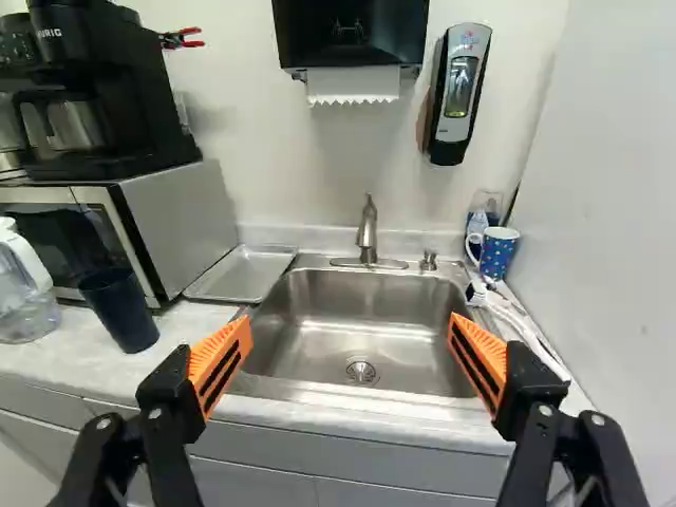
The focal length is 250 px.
A string stretched from the microwave at pixel (x=179, y=227) to the surface at (x=145, y=448) would measure 0.67 metres.
A straight line from the steel sink at pixel (x=318, y=353) to the faucet at pixel (x=368, y=227) would be 0.41 metres long.
In the comparison between the shallow metal tray at pixel (x=244, y=277) and the microwave at pixel (x=179, y=227), the closer to the camera is the microwave.
Depth comparison of the dark blue cup at pixel (x=120, y=307) and the faucet at pixel (x=368, y=227): the farther is the faucet.
